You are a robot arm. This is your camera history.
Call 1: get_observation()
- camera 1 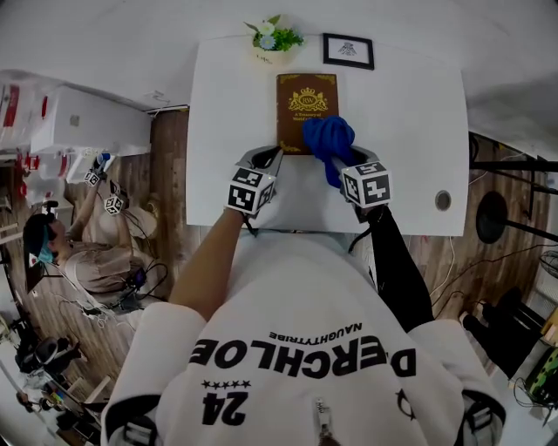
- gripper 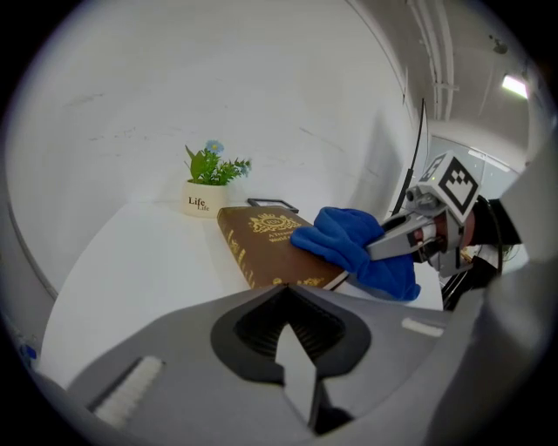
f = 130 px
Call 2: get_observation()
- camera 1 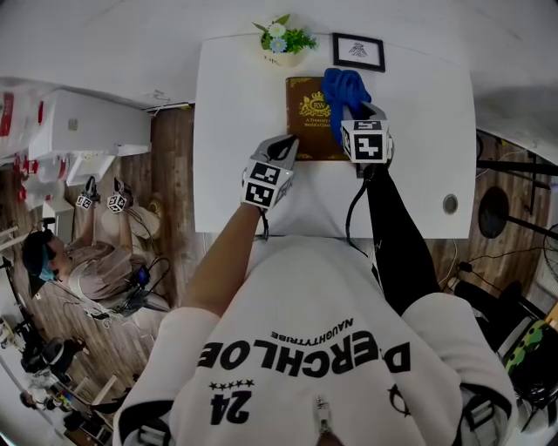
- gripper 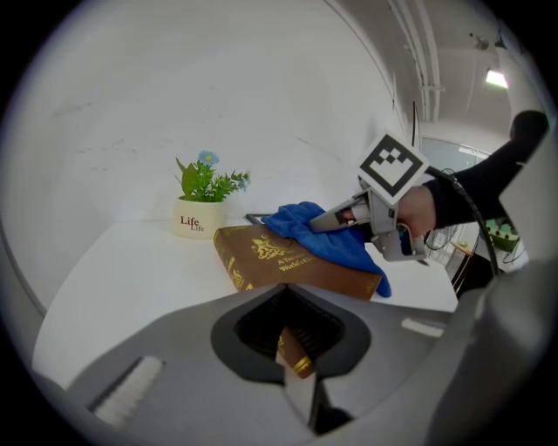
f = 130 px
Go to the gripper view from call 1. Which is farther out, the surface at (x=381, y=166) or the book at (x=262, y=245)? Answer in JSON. {"estimate": "surface at (x=381, y=166)"}
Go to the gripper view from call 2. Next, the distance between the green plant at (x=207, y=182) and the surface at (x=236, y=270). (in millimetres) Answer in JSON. {"estimate_mm": 177}
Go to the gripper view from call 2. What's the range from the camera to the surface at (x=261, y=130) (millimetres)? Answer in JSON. {"estimate_mm": 345}
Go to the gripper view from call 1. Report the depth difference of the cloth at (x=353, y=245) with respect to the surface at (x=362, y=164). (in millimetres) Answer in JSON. {"estimate_mm": -593}
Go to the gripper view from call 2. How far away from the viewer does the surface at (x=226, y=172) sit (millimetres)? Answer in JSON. {"estimate_mm": 334}
